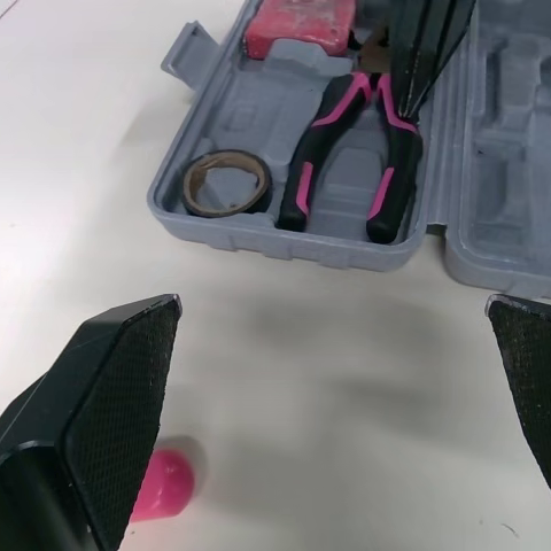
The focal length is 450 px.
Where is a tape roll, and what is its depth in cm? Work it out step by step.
Pixel: (245, 161)
Edges: (183, 183), (271, 183)
Apparent span = 271 - 183 = 88 px
Physical span ≈ 4.1 cm
Depth = focal length · physical span / apparent span = 450 · 4.1 / 88 = 21.0 cm
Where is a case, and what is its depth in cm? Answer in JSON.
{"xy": [507, 172], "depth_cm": 20.9}
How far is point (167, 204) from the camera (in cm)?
20.6
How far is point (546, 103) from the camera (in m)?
0.229
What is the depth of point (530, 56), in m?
0.236
